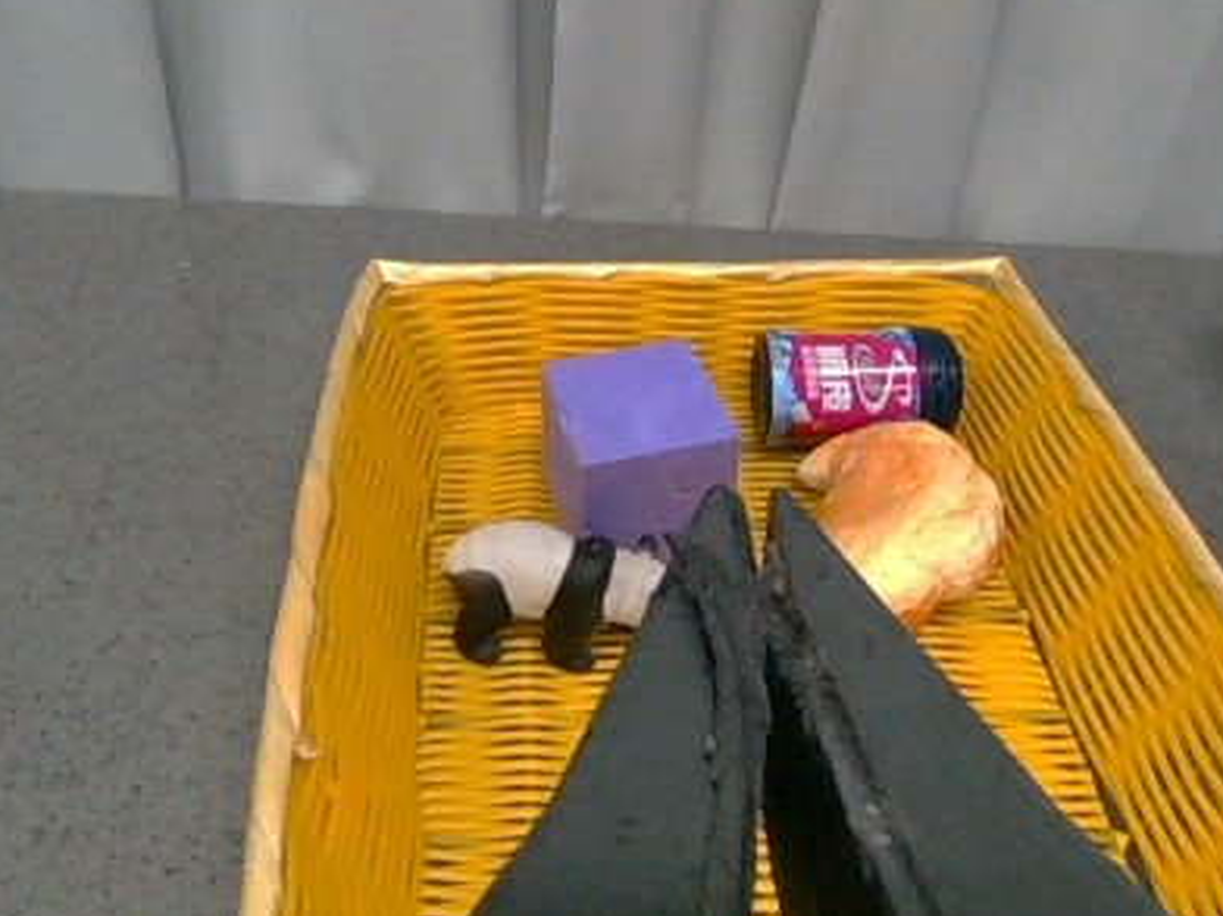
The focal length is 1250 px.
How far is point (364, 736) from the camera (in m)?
0.36
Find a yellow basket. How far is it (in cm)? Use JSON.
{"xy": [1111, 658], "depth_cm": 40.9}
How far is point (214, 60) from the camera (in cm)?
64.4
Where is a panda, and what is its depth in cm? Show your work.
Pixel: (514, 567)
Edge pixels: (548, 659), (557, 528)
Size in the image = √((557 − 548)² + (659 − 528)²) = 131 px
True size ≈ 4.5 cm
Depth = focal length × true size ÷ size in the image = 1250 × 4.5 ÷ 131 = 42.9 cm
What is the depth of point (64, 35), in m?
0.62
